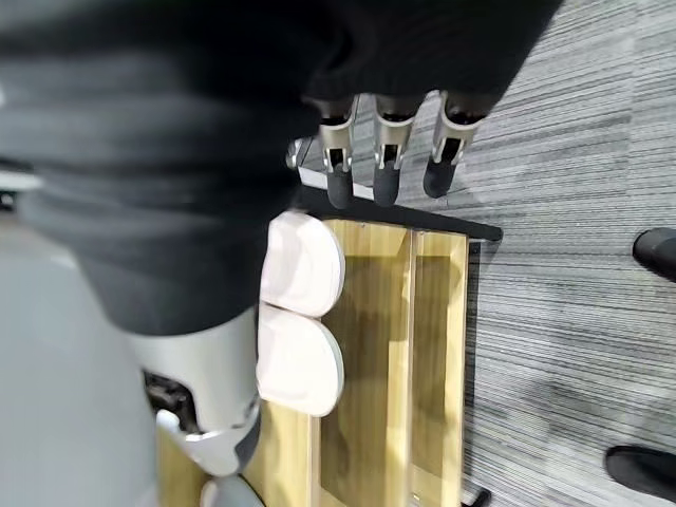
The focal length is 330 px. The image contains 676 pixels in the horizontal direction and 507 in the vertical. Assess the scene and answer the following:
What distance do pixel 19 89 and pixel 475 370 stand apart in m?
0.76

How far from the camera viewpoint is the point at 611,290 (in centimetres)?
52.5

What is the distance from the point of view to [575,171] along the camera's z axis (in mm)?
551

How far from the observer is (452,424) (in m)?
0.61

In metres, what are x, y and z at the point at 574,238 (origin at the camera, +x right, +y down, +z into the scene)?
(0.418, -0.052, 0.556)

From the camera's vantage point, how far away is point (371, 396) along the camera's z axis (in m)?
0.50

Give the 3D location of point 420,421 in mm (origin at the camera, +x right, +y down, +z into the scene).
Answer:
(189, 295, 643)

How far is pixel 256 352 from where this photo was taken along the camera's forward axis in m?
0.09

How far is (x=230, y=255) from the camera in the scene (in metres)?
0.06

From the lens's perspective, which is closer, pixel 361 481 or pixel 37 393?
pixel 37 393

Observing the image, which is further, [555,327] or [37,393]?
[555,327]

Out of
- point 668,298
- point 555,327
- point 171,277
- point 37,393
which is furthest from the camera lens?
point 555,327

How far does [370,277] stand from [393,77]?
41.8cm

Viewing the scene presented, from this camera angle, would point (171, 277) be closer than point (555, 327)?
Yes

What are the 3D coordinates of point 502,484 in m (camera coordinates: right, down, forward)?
(0.345, 0.415, 0.641)

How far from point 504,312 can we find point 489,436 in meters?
0.25

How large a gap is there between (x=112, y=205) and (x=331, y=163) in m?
0.12

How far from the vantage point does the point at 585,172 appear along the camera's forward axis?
1.773 ft

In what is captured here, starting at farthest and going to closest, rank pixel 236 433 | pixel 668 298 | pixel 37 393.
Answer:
pixel 668 298 > pixel 37 393 > pixel 236 433

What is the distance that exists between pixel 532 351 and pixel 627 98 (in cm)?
42.9

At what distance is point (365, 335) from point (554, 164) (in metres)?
0.44

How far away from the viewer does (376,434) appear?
1.615 ft

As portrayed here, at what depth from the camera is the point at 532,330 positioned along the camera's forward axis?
0.60 metres
